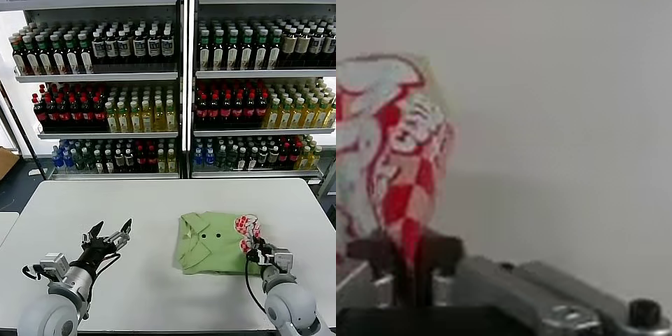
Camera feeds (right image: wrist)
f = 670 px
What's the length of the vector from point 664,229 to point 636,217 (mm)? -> 13 millimetres.
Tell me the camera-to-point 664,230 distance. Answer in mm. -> 318 millimetres.
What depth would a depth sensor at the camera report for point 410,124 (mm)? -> 246 millimetres.
